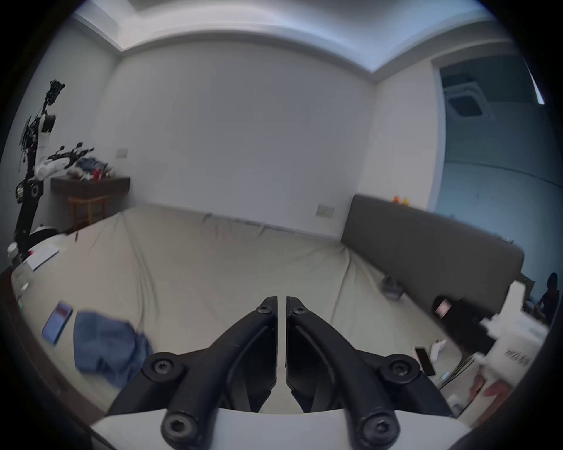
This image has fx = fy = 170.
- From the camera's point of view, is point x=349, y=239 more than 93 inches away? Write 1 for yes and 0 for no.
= 0
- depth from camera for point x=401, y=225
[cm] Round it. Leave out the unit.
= 90
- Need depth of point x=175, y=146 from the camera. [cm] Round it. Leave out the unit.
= 121
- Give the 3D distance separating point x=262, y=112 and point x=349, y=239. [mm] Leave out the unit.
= 1416
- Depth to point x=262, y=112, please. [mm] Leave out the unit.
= 1258
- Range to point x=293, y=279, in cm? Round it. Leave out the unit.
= 81
